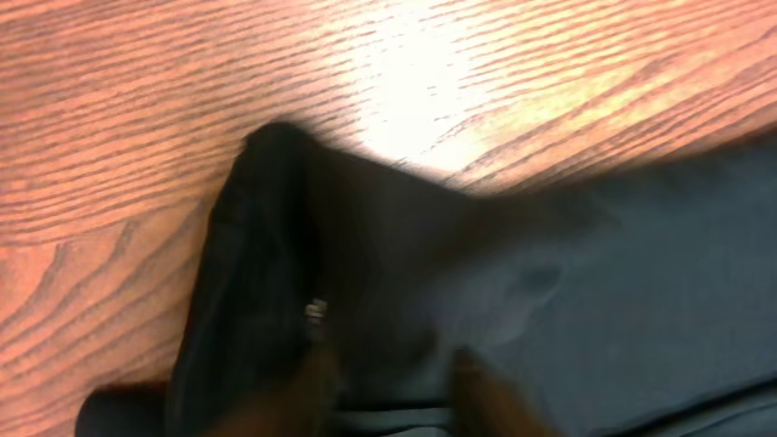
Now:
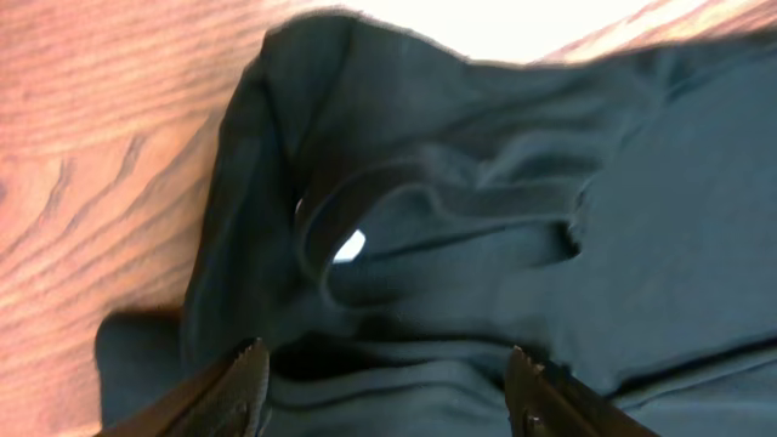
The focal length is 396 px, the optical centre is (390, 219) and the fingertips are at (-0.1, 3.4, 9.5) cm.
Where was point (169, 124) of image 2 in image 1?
[161, 210]
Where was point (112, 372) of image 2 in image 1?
out of view
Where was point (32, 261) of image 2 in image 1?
[18, 342]
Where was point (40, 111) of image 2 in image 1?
[40, 200]
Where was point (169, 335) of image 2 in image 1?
[153, 415]
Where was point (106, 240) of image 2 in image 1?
[94, 319]
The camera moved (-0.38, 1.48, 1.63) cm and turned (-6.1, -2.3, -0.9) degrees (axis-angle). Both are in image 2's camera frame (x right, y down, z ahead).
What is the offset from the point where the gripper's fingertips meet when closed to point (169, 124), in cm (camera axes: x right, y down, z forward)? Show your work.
Same point in image 1: (161, 210)
Lens distortion: small
Corrected for the turn = (161, 210) rotated by (6.1, 2.3, 0.9) degrees = (180, 165)
Parallax in y = 165 − 124 = 41 px
Pixels from centre = 165 − 219 = -54 px
Depth = (focal length × move down − pixels from centre × move ahead) ÷ parallax = (396 × 1.48 − (-54) × 1.63) ÷ 41 = (586.08 − (-88.02)) ÷ 41 = 674.1 ÷ 41 = 16.4 cm
Right of the camera ≈ -9.3 cm
Down from the camera ≈ -4.0 cm
From the fingertips = (right, down, depth) − fingertips = (-9.3, -4.0, 16.4) − (-0.1, 3.4, 9.5) = (-9.2, -7.4, 6.9) cm
Would the fingertips close on that exact spot? no
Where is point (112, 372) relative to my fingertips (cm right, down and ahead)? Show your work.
Same point in image 1: out of view, so can't triangulate
Depth ≈ 18.0 cm
Right of the camera ≈ -12.9 cm
Down from the camera ≈ 7.0 cm
From the fingertips = (right, down, depth) − fingertips = (-12.9, 7.0, 18.0) − (-0.1, 3.4, 9.5) = (-12.8, 3.6, 8.5) cm
Would the fingertips close on that exact spot? no
